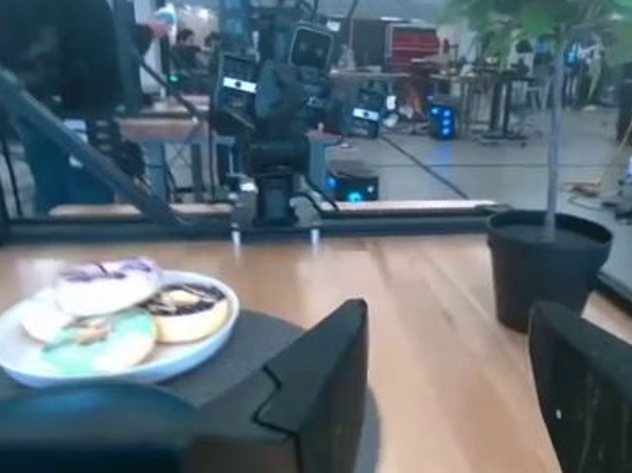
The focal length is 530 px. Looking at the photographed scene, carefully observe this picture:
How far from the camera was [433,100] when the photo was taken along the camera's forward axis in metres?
4.653

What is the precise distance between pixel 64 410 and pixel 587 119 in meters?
5.320

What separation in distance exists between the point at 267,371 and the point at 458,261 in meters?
0.620

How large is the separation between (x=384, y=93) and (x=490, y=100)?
4.572 meters

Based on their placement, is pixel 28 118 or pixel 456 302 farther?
pixel 28 118

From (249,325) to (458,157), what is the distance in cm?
436.6

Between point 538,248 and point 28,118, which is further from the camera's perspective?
point 28,118

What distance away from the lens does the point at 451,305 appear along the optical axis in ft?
1.790

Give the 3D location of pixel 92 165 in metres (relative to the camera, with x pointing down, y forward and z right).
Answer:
(-0.089, 0.713, -0.276)

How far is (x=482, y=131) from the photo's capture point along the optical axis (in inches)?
191.79

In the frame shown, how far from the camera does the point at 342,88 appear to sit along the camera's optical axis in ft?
1.939

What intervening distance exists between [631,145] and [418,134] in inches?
73.89

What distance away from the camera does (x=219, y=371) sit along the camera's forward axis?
43.6 cm

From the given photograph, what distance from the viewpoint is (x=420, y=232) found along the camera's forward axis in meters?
0.769

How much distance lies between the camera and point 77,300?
0.435m

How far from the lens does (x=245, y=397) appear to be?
0.068m

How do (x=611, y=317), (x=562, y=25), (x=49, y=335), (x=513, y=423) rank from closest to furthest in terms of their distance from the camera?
(x=513, y=423)
(x=562, y=25)
(x=49, y=335)
(x=611, y=317)

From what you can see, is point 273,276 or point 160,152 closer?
point 273,276

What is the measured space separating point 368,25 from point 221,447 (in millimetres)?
4615

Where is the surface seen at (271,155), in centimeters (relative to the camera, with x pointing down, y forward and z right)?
(-10.6, 71.2, -5.4)

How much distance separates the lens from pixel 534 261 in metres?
0.450

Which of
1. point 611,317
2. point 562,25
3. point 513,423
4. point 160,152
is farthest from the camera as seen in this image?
point 160,152

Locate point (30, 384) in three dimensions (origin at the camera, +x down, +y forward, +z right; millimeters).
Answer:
(106, 407, -201)
